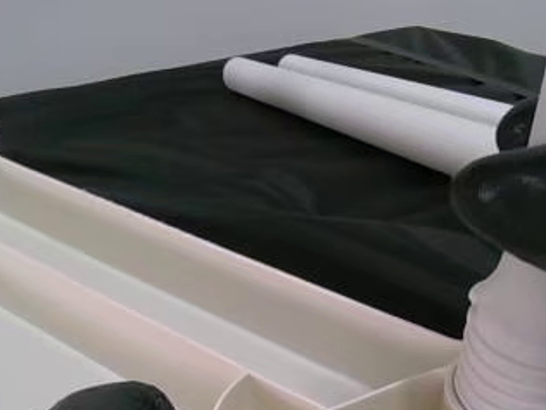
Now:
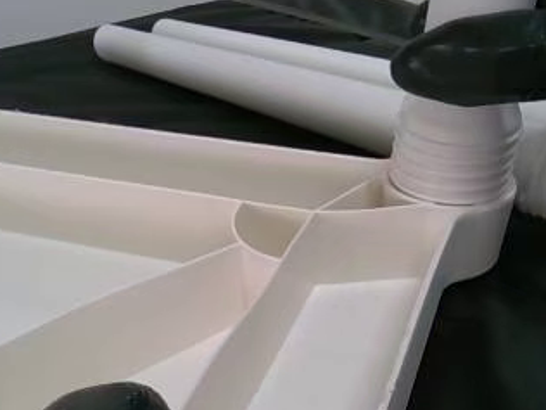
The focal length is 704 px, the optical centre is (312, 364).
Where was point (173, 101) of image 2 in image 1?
[296, 132]
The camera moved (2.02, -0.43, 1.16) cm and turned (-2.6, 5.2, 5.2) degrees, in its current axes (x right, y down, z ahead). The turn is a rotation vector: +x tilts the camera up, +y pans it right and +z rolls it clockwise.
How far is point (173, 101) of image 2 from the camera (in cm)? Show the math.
Same point in image 1: (296, 132)
Lens distortion: small
Without the rotation = (296, 132) rotated by (2.6, -5.2, -5.2) degrees = (208, 100)
Parallax in x = 208 − 173 = 35 px
Pixels from centre = 208 − 312 = -104 px
Depth = (focal length × move right − pixels from centre × move ahead) ÷ parallax = (704 × 2.02 − (-104) × 1.16) ÷ 35 = (1422.08 − (-120.64)) ÷ 35 = 1542.72 ÷ 35 = 44.1 cm
